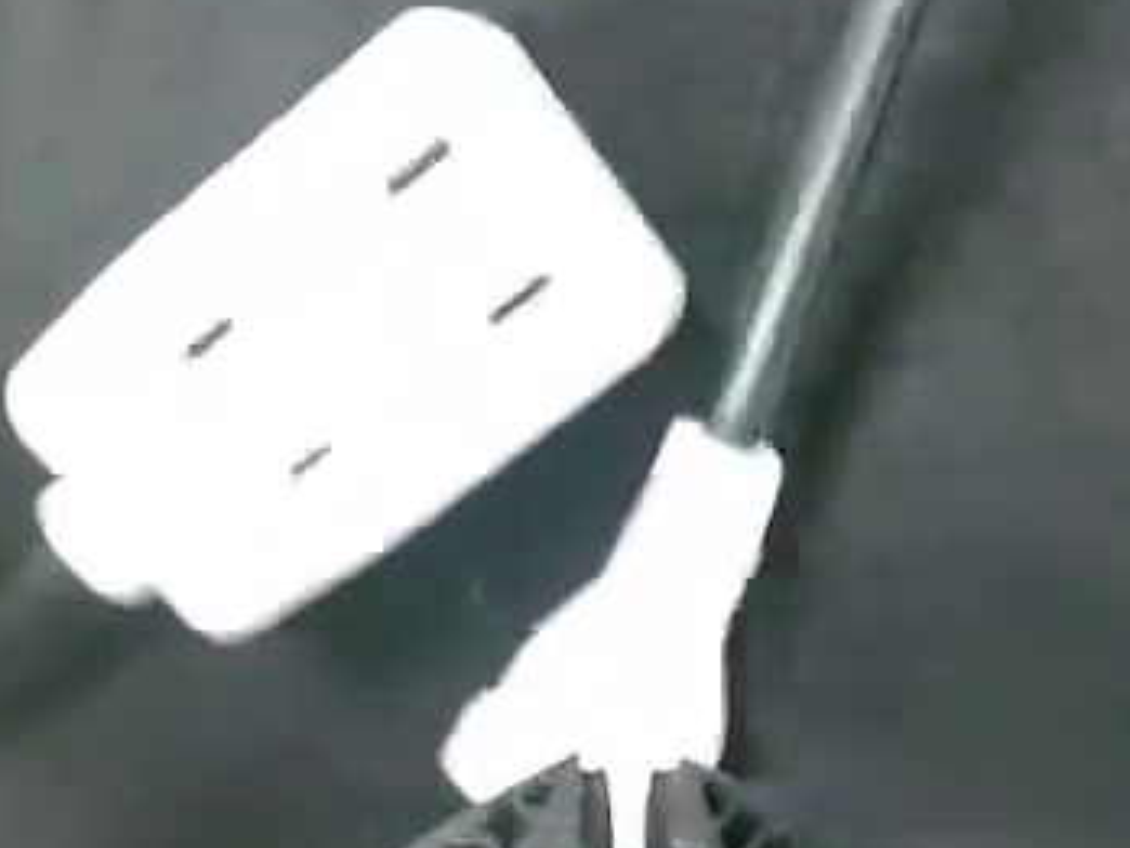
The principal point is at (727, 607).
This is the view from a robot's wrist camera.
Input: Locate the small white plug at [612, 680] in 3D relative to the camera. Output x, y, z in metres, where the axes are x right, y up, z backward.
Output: -0.010, -0.006, -0.124
